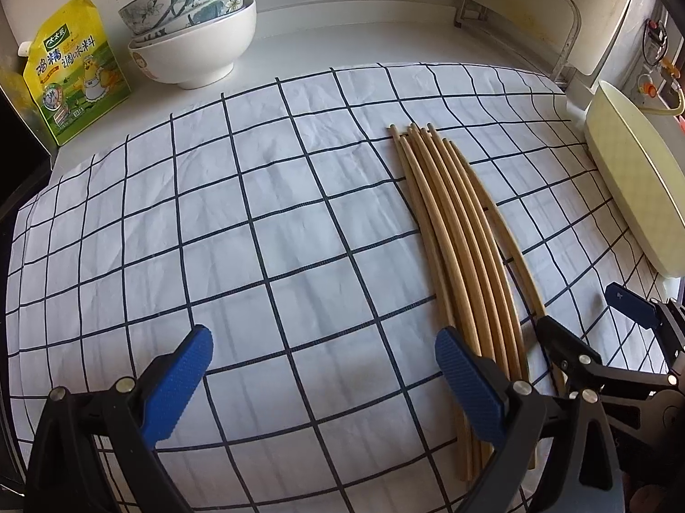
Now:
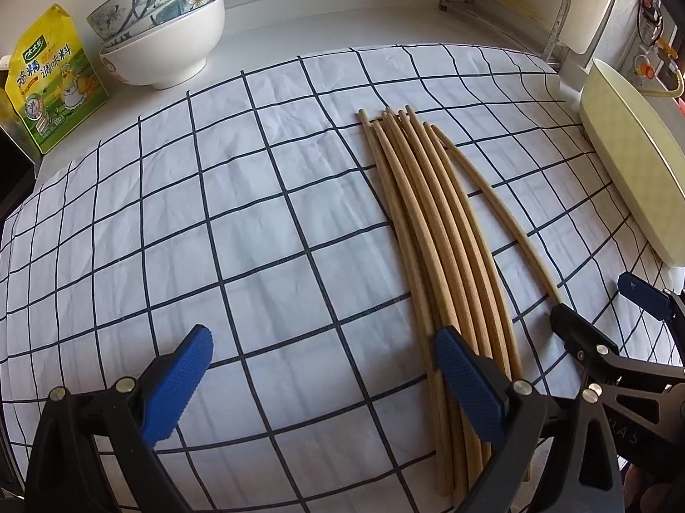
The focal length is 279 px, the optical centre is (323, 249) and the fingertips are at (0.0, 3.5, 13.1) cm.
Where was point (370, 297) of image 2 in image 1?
[406, 296]
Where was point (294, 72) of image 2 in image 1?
[328, 84]
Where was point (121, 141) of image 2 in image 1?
[151, 138]
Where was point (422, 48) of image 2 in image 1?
[444, 67]
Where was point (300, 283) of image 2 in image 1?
[343, 283]
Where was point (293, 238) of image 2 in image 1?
[335, 241]
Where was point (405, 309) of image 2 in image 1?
[435, 308]
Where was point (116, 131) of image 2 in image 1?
[145, 128]
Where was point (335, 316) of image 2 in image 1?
[375, 313]
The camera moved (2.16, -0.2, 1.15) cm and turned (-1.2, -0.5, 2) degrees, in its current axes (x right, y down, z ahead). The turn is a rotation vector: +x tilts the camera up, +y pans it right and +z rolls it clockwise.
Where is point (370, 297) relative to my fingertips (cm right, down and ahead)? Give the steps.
In image 1: (406, 296)
Lens distortion: small
Corrected for the turn = (406, 296) rotated by (1.2, 0.5, -2) degrees = (410, 287)
Shift in x = 410 - 370 = 40 px
Pixels from centre = 410 - 323 = 87 px
Depth = (focal length · move right - pixels from centre · move ahead) / shift = (279 · 2.16 - 87 · 1.15) / 40 = (602.64 - 100.05) / 40 = 502.59 / 40 = 12.6 cm
Right of the camera = (x - centre x) · depth / focal length = (370 - 323) · 12.6 / 279 = 2.1 cm
Down from the camera = (y - centre y) · depth / focal length = (297 - 249) · 12.6 / 279 = 2.2 cm
From the fingertips = (right, down, depth) - fingertips = (2.1, 2.2, 12.6) - (0.0, 3.5, 13.1) = (2.1, -1.3, -0.5) cm
Between the fingers? maybe
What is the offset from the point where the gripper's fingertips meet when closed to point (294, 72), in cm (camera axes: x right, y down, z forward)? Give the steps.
In image 1: (328, 84)
Lens distortion: too large to triangulate
Depth by eye ≈ 17.1 cm
Right of the camera ≈ -2.1 cm
Down from the camera ≈ -12.8 cm
From the fingertips = (right, down, depth) - fingertips = (-2.1, -12.8, 17.1) - (0.0, 3.5, 13.1) = (-2.1, -16.3, 4.0) cm
Between the fingers? no
